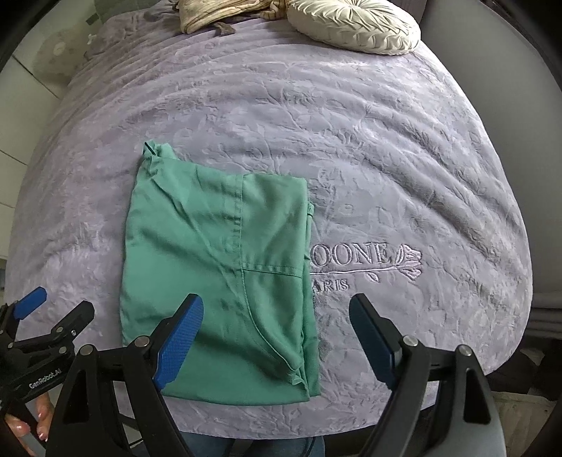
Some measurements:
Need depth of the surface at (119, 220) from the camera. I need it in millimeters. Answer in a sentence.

Along the camera's viewing axis, the surface at (119, 220) is 285 millimeters out.

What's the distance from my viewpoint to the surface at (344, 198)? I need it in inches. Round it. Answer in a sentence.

The surface at (344, 198) is at a depth of 10 inches.

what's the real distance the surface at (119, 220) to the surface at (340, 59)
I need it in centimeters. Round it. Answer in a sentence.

distance from the surface at (119, 220) to the surface at (340, 59) is roughly 51 centimeters

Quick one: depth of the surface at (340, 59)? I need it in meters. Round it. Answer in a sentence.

From the viewpoint of this photo, the surface at (340, 59) is 0.31 meters away.

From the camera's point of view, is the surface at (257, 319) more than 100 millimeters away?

Yes

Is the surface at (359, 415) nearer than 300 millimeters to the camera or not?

Yes

